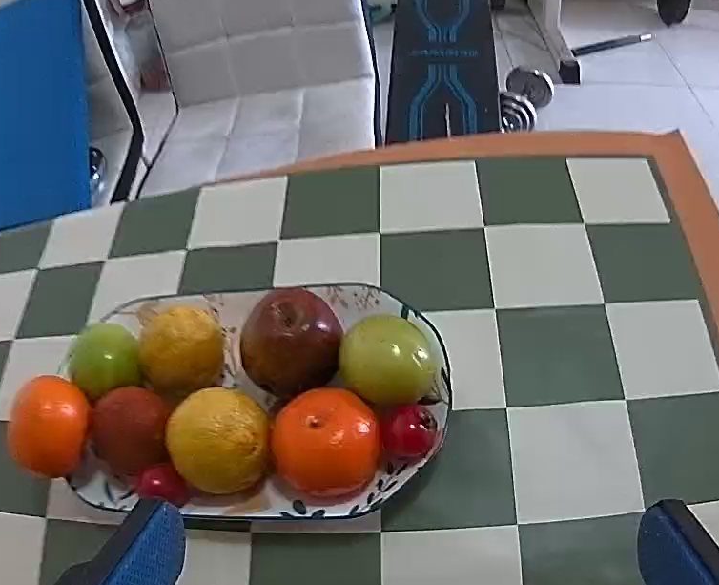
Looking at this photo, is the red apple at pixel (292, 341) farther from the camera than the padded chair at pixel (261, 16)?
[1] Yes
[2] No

[2] No

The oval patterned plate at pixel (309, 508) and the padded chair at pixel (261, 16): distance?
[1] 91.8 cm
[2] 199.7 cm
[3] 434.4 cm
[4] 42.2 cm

[1] 91.8 cm

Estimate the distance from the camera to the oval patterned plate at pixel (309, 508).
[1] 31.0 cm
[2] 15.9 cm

[1] 31.0 cm

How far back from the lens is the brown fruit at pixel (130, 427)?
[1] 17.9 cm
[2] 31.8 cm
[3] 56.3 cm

[2] 31.8 cm

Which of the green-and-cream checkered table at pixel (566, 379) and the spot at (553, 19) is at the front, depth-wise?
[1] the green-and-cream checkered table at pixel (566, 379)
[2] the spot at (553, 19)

[1] the green-and-cream checkered table at pixel (566, 379)

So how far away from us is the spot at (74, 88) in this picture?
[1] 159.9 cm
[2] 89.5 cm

[2] 89.5 cm

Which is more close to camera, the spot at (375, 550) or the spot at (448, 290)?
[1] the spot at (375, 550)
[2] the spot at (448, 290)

[1] the spot at (375, 550)

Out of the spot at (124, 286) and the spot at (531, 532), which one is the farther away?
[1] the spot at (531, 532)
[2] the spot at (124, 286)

[2] the spot at (124, 286)

